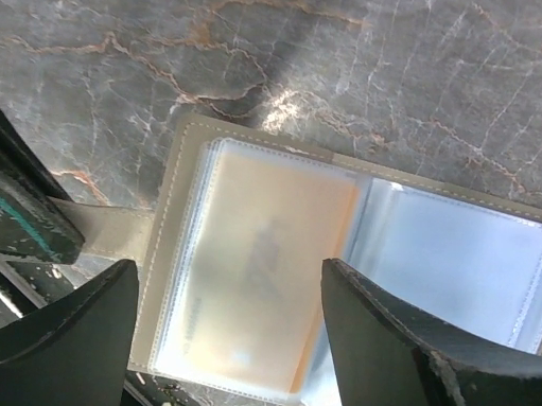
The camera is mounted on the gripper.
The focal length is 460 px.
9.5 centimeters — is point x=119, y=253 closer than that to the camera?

no

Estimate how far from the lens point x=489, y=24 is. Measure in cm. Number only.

16.8

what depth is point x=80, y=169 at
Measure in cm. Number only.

21.7

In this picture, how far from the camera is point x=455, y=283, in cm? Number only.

16.9

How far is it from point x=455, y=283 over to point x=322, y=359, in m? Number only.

0.058

